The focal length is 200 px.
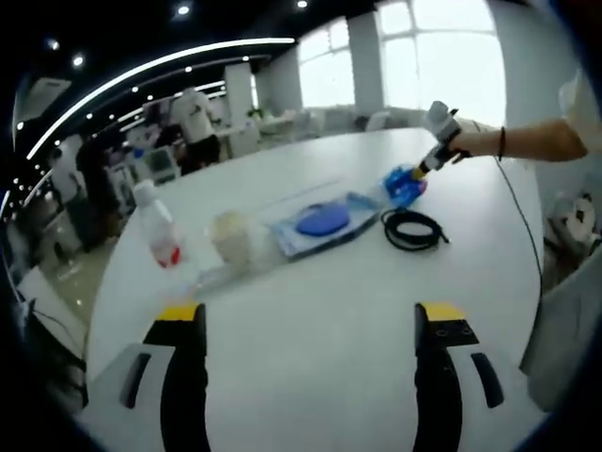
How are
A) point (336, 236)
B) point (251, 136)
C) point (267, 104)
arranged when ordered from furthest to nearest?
1. point (267, 104)
2. point (251, 136)
3. point (336, 236)

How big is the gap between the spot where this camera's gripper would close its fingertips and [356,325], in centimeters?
11.6

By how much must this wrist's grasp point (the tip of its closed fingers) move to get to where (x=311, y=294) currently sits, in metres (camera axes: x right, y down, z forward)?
(0.006, 0.044, 0.122)

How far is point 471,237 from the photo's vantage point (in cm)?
28.8

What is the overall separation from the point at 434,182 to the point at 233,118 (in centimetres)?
546.3

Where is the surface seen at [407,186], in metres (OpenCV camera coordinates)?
(0.224, -0.078, 0.412)

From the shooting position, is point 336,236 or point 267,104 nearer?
point 336,236

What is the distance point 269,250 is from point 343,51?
3.732 m

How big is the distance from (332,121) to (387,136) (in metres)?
1.382

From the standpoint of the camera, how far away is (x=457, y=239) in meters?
0.291

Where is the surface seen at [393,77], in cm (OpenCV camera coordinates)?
(117.8, -199.9, 207.3)

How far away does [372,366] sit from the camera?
155 millimetres

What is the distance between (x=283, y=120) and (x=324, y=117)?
3.043 feet

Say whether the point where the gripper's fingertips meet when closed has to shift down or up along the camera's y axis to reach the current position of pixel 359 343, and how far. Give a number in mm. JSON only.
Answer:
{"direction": "down", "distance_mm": 80}

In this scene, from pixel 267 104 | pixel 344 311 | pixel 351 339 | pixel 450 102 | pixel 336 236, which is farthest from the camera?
pixel 267 104

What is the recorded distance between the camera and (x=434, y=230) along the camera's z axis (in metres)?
0.308

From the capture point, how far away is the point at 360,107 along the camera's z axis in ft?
9.033

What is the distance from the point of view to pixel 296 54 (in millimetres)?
3424

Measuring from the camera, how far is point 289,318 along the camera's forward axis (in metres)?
0.217

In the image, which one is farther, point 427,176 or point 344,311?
point 427,176

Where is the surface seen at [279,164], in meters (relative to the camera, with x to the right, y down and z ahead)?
(-0.114, -0.220, 0.748)

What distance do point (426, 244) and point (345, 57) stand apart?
3644mm

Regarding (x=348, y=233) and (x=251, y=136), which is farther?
(x=251, y=136)

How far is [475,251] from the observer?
0.257 meters

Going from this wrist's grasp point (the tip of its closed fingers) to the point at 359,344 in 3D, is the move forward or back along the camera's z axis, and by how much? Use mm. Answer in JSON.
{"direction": "forward", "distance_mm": 56}

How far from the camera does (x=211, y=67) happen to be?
368.1 cm

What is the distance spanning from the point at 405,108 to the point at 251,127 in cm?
228.4
